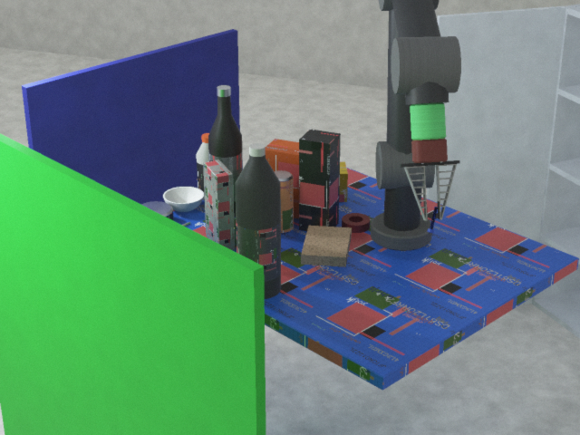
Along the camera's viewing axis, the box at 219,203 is 7.5 ft out.
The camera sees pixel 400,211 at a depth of 7.6 ft.
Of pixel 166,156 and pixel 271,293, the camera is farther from pixel 166,156.
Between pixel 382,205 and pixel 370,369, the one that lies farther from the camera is pixel 382,205.
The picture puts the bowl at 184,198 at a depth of 8.3 ft.
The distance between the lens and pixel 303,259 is 7.4 ft.
